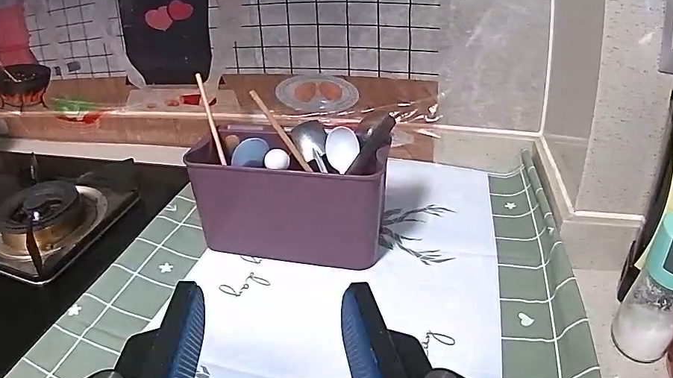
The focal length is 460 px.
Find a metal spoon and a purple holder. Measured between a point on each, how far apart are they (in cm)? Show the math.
Metal spoon: at (310, 136), depth ≈ 45.3 cm
Purple holder: at (293, 213), depth ≈ 42.0 cm
Offset across the image ≈ 7.5 cm
Depth offset = 45.3 - 42.0 = 3.3 cm
Distance = √(offset across the image² + depth offset²) = √(7.5² + 3.3²) = 8.2 cm
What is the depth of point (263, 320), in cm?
38.3
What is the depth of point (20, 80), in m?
0.82
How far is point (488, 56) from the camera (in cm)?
52.2
